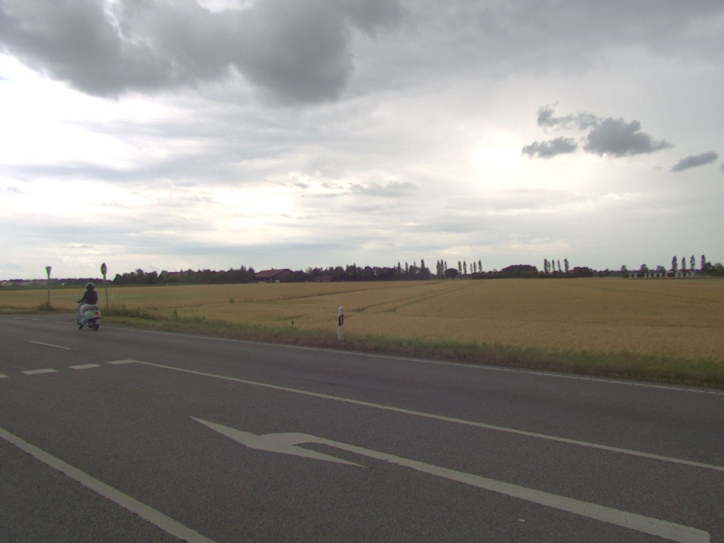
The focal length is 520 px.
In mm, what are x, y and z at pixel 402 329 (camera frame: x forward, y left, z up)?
(18955, -1447, -2052)

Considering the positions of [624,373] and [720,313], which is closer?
[624,373]

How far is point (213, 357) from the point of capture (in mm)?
11339

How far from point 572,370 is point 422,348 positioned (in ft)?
11.2

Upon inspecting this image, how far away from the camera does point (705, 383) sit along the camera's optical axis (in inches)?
317

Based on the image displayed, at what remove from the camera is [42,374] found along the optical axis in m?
8.92

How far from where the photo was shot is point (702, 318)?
25.7 meters

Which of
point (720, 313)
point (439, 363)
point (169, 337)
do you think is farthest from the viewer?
point (720, 313)

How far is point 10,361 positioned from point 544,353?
441 inches

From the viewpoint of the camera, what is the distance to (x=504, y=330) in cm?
1838

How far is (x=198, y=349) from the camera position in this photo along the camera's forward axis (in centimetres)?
1299

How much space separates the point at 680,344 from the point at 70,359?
14.1 metres

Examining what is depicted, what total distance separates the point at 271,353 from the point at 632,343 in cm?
901

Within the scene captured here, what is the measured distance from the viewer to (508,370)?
9.38m

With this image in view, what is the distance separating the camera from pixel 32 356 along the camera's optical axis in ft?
38.0

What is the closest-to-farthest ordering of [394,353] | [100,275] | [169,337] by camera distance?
[394,353], [169,337], [100,275]

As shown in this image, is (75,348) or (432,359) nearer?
(432,359)

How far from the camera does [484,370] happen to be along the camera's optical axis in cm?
941

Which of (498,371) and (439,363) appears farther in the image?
(439,363)

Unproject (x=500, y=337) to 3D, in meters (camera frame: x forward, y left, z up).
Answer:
(16.08, -4.21, -1.96)

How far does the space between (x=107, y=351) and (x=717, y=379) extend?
40.8 ft

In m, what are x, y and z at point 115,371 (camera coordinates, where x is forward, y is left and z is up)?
(9.44, 4.54, -1.78)

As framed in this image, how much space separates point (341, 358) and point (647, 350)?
7.49 meters
